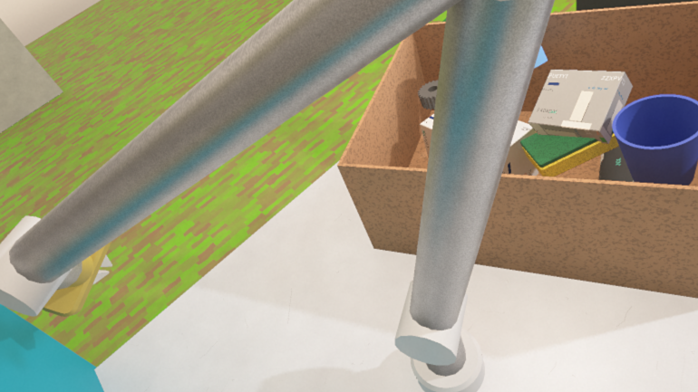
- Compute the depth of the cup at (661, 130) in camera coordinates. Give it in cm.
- roughly 52.7 cm
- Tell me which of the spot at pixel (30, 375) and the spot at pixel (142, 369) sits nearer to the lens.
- the spot at pixel (30, 375)
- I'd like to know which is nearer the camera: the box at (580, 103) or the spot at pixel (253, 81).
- the spot at pixel (253, 81)
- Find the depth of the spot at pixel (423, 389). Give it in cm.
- roughly 54.7 cm
